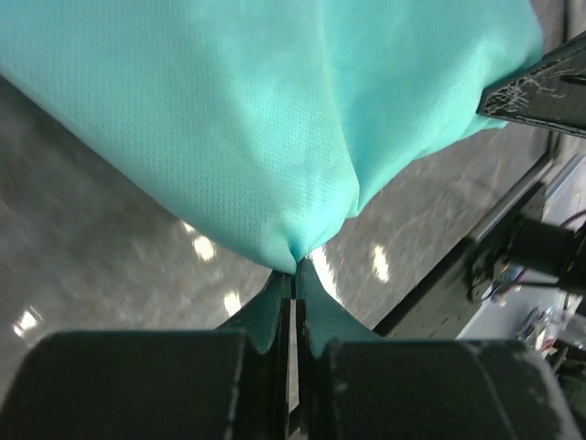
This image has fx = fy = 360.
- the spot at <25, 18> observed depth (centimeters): 10.1
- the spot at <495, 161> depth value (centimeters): 38.4
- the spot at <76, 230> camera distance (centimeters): 14.3
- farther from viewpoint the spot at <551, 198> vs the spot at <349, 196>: spot at <551, 198>
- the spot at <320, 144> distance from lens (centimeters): 14.3
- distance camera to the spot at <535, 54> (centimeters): 18.8
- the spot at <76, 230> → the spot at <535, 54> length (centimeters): 23.8
